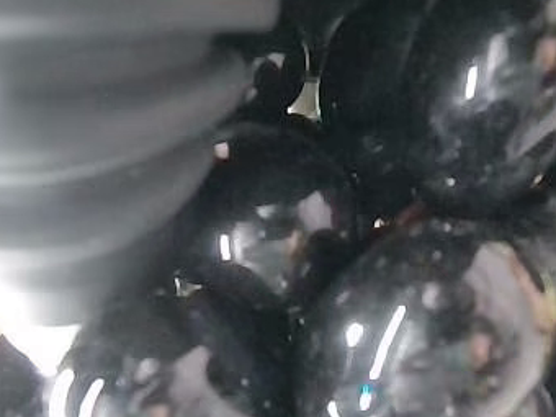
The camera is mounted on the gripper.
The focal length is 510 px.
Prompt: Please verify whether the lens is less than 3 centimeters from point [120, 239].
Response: No.

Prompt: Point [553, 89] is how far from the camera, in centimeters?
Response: 6.3

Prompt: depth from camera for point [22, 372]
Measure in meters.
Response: 0.085

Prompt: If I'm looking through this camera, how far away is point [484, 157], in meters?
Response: 0.065

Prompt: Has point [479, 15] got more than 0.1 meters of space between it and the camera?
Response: No.

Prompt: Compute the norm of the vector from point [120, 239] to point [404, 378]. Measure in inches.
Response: 1.5

